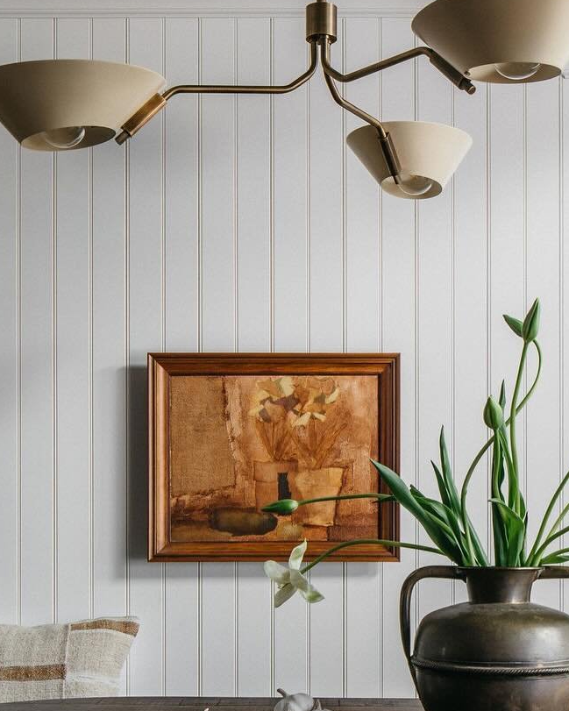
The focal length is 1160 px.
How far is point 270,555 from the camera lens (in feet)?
9.97

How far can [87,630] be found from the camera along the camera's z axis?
2.95 meters

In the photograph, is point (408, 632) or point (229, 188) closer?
point (408, 632)

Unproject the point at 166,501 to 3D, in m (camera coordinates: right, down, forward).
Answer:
(-0.31, 0.39, 3.07)

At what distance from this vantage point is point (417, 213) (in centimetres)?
317

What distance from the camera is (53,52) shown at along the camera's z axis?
3.28 metres

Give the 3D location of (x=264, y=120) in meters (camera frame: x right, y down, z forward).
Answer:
(-0.05, -0.62, 3.22)

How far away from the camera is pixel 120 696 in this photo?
2536mm

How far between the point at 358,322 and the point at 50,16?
3.78 ft

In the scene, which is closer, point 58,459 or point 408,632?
point 408,632

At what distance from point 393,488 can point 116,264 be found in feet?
5.46

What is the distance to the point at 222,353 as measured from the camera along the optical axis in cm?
311

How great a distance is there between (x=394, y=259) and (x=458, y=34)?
55.5 inches

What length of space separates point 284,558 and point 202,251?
850 millimetres

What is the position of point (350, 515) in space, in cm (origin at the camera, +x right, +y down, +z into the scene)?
(17, 43, 306)

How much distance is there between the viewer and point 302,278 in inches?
124

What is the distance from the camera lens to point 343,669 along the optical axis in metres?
3.01

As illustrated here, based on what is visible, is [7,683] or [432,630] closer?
[432,630]

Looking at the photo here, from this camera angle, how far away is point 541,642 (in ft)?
5.27

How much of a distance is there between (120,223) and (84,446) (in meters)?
0.60

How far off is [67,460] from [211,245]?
2.26 feet
